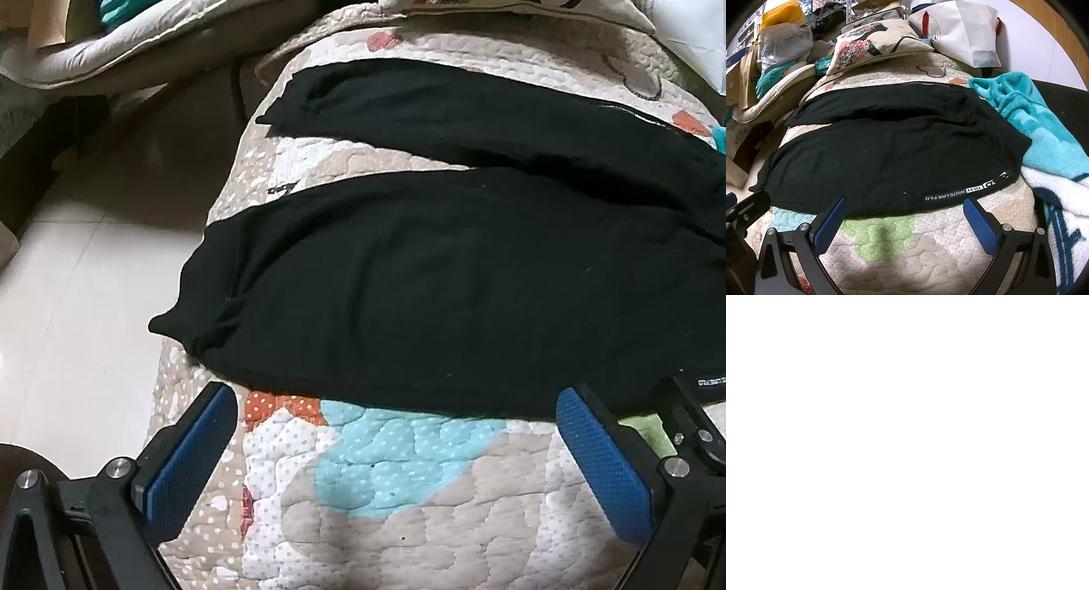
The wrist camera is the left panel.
Between the patchwork quilt near (400, 506) and the spot at pixel (339, 281), the lens is nearest to the patchwork quilt near (400, 506).
The patchwork quilt near (400, 506) lies at a distance from the spot at pixel (339, 281) of about 0.122 metres.
The camera sees the spot at pixel (195, 276) at a depth of 0.219 metres.
The spot at pixel (269, 113) sits 0.309 metres from the camera.
Judging by eye, the spot at pixel (612, 128) is 0.298 metres from the camera.
Of the spot at pixel (579, 219) and the spot at pixel (116, 413), the one farther from the camera is the spot at pixel (116, 413).
The estimated depth of the spot at pixel (157, 392) from the camera is 0.230 metres.
